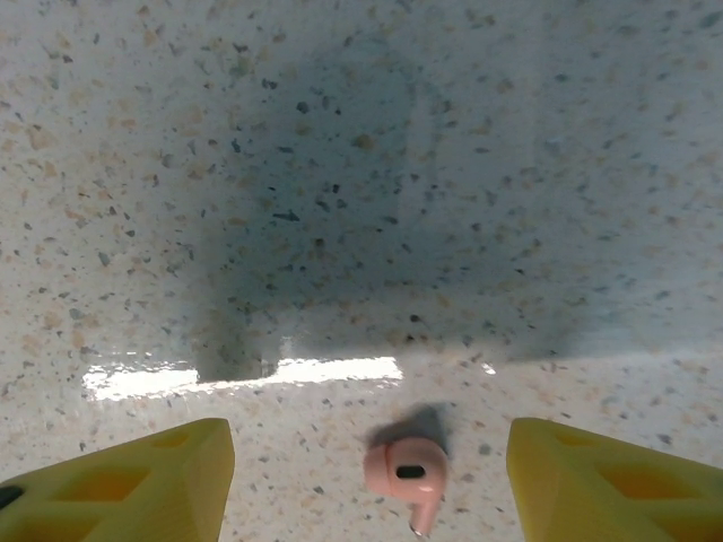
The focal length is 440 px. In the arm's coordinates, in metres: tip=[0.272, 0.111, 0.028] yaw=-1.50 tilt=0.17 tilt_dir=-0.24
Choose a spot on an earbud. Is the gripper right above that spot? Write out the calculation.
Earbud: pixel (407, 472)
Spot straight below the gripper: (365, 393)
Error right in the image ~ 0.009 m
Error up in the image ~ -0.015 m
Image right, in the arm's axes = (cos(yaw), sin(yaw)) = (cos(-1.50), sin(-1.50)) = (0.071, -0.997)
Image up, in the arm's axes = (-sin(yaw), cos(yaw)) = (0.997, 0.071)
Move = error right * image right + error up * image up = 0.009 * (0.071, -0.997) + (-0.015) * (0.997, 0.071) = (-0.014, -0.010) m
Target = tip + move = (0.272, 0.111) + (-0.014, -0.010) = (0.258, 0.101) m
Length of the move = sqrt((-0.014)**2 + (-0.010)**2) = 0.017 m
Lined up (within 0.02 m)? 0.017 < 0.02, so yes
